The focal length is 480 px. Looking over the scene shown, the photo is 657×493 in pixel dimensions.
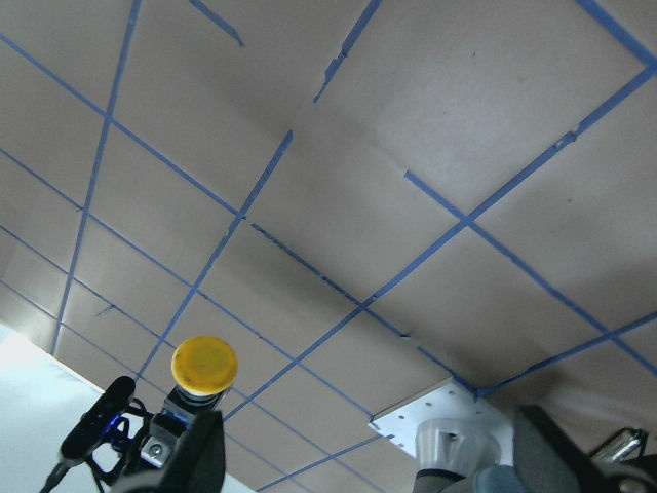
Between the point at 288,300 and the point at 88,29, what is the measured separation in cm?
49.1

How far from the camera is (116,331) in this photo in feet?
3.67

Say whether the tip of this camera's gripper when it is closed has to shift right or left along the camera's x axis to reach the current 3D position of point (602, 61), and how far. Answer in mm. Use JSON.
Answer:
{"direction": "right", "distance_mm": 238}

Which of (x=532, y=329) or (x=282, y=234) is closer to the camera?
(x=532, y=329)

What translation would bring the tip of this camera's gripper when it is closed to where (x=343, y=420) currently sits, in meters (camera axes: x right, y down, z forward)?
(0.015, 0.304, 0.832)

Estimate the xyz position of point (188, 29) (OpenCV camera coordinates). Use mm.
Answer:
(-171, -261, 572)

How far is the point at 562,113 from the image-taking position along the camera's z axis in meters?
0.48

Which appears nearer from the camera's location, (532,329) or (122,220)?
(532,329)

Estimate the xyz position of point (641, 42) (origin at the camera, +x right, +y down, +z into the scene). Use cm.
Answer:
(27.4, -18.0, 41.8)

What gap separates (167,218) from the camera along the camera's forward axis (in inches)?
31.55

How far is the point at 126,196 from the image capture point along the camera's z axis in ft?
2.64

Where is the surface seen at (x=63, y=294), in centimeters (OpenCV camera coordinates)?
(-62.0, 11.0, 110.4)

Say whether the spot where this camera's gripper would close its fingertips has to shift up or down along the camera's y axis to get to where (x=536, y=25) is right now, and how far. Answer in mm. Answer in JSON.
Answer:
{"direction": "up", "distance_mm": 262}

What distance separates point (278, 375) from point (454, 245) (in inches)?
20.33

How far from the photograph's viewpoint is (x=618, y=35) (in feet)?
1.38

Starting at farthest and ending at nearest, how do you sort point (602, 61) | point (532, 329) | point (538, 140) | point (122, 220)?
point (122, 220) > point (532, 329) > point (538, 140) > point (602, 61)

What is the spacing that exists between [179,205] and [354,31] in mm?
413

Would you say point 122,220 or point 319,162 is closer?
point 319,162

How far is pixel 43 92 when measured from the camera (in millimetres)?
726

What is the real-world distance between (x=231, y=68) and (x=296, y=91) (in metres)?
0.09

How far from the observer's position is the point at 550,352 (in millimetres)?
675

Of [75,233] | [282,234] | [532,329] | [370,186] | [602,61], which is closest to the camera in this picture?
[602,61]

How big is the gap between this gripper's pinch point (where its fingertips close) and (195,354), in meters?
0.20

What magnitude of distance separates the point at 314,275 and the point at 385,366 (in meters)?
0.21

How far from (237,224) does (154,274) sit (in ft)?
0.89

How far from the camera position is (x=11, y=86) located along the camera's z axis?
0.74 m

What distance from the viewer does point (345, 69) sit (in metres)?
0.53
